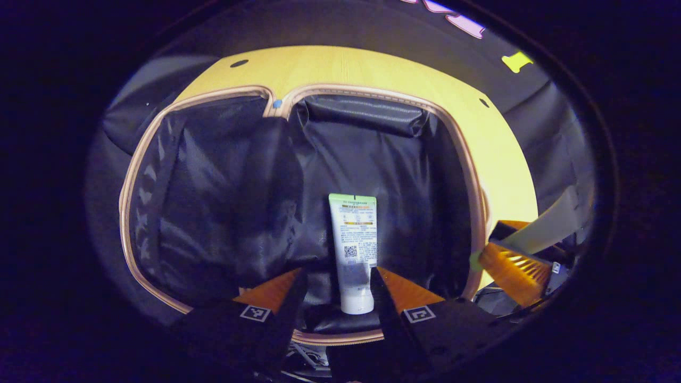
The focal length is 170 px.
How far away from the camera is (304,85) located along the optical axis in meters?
0.174

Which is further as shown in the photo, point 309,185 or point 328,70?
point 328,70

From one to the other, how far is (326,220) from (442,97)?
469 mm

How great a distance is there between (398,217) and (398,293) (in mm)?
130

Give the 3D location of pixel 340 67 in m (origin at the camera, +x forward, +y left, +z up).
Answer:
(0.292, -0.001, 0.339)

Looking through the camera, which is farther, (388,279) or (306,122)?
(306,122)

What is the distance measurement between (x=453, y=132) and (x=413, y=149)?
7.0 centimetres

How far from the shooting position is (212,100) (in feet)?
0.534

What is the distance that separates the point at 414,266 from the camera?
194 mm

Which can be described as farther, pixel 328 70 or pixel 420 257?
pixel 328 70

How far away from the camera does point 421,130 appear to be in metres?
0.229

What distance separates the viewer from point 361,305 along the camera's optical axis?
0.461 feet

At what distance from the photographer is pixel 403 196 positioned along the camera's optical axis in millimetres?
217

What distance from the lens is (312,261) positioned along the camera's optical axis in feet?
0.561

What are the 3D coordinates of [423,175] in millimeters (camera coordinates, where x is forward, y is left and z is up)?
(227, -123, 32)

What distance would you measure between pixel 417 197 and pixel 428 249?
8.5 cm

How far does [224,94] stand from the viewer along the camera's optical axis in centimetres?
16.1

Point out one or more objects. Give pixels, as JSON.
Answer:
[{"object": "white tube", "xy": [355, 250]}, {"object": "open suitcase", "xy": [481, 213]}]
